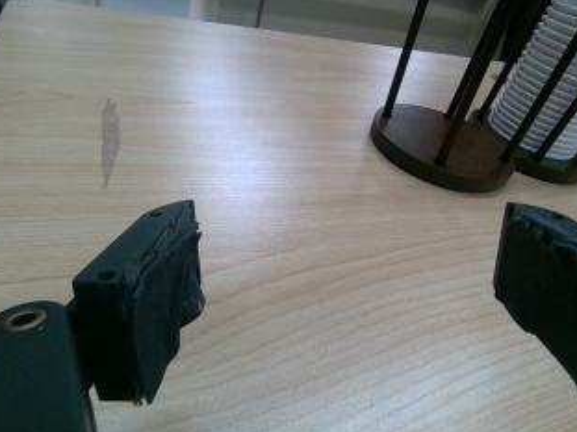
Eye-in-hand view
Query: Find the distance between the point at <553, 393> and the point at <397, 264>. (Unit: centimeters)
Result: 8.1
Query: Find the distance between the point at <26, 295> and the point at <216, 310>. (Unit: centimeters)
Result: 6.5
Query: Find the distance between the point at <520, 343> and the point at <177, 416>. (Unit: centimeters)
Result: 14.2
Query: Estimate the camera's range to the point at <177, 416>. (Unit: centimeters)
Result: 12.2
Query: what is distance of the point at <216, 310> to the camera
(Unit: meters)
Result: 0.154
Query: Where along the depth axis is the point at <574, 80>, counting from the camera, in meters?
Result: 0.272
